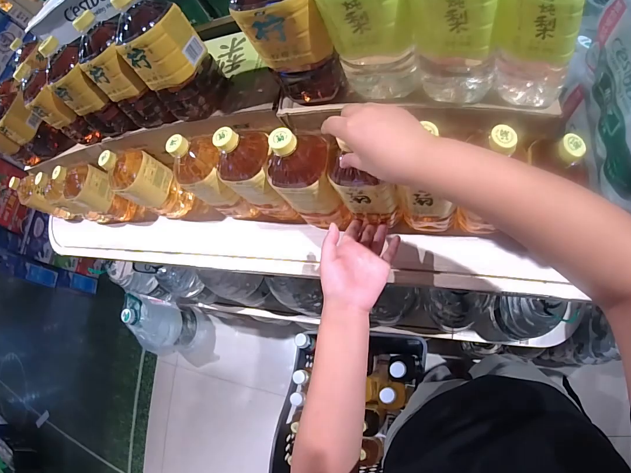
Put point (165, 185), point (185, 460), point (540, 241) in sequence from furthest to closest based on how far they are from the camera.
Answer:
1. point (185, 460)
2. point (165, 185)
3. point (540, 241)

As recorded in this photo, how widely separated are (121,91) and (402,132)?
14.81 inches

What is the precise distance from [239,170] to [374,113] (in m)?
0.212

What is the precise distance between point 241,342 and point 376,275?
132.4 centimetres

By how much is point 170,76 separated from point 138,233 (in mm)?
452

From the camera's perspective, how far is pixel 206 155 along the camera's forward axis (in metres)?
0.499

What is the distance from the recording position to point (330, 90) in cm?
40.4

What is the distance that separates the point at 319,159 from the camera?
0.440 meters

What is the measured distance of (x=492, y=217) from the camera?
0.886 ft

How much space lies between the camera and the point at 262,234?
2.076ft

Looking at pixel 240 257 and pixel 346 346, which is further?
pixel 240 257

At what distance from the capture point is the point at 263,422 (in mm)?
1474

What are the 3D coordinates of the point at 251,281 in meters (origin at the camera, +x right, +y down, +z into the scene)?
(-0.167, 0.116, 0.931)

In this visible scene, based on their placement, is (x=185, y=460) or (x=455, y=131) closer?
(x=455, y=131)

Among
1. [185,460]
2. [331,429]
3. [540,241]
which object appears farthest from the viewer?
[185,460]

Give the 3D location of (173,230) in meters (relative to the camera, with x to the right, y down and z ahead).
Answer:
(-0.289, -0.016, 0.700)

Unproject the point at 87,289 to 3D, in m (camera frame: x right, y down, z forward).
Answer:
(-1.389, 0.288, 1.855)

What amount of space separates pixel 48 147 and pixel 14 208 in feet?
4.848

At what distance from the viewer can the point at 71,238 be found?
827 millimetres

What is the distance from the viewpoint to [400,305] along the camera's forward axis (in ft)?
2.656

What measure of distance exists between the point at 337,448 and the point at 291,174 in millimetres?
337

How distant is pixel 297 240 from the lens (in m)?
0.606

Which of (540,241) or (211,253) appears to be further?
(211,253)
